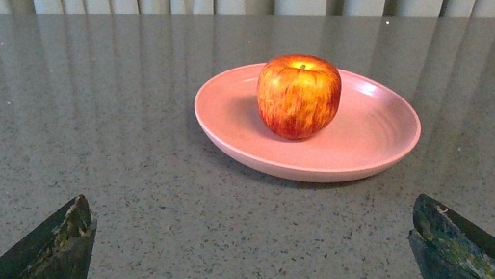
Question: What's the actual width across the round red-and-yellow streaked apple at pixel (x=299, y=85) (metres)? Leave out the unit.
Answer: 0.066

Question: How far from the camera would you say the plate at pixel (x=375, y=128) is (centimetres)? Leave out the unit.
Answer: 34.4

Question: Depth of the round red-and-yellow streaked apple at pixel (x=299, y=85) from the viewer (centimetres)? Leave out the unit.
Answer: 29.4

